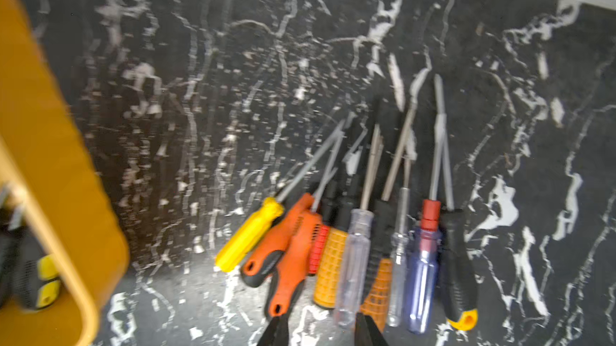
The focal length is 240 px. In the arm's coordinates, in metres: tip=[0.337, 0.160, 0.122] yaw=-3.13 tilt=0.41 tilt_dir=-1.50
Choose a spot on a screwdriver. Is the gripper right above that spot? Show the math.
Screwdriver: at (253, 229)
Going straight down, the gripper lands at: (327, 258)
Error right in the picture ≈ -0.061 m
Error up in the picture ≈ 0.018 m
Picture right, in the arm's axes = (cos(yaw), sin(yaw)) = (cos(-3.13), sin(-3.13)) = (-1.000, -0.012)
Picture up, in the arm's axes = (-sin(yaw), cos(yaw)) = (0.012, -1.000)
Move = error right · picture right + error up · picture up = -0.061 · (-1.000, -0.012) + 0.018 · (0.012, -1.000) = (0.061, -0.017) m
Goal = tip + move = (0.337, 0.160) + (0.061, -0.017) = (0.398, 0.143) m
Distance to move = √(0.061² + (-0.017)²) = 0.063 m
Lined up (within 0.02 m)? 0.063 ≥ 0.02, so no
